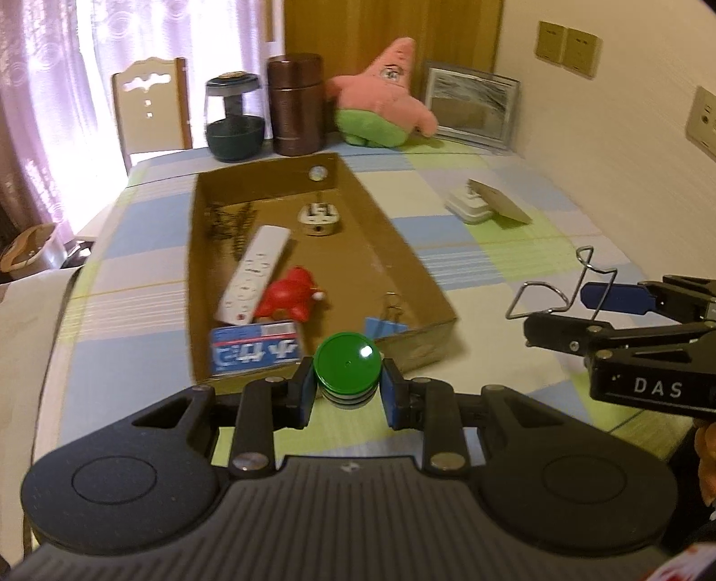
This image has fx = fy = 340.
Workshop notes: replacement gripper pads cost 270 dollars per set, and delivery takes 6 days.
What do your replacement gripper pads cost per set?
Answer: 270 dollars
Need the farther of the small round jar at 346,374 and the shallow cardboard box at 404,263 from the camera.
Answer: the shallow cardboard box
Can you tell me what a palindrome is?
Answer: A palindrome is a word or phrase that reads the same forwards and backwards, such as 'level'.
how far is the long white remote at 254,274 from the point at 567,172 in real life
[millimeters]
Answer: 610 mm
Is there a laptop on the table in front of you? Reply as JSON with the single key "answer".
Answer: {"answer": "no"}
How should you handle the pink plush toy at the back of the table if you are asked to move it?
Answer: Grip its soft body gently but firmly, and lift it without knocking over the containers beside it.
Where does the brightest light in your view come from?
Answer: The brightest light comes through the curtained area at the upper left.
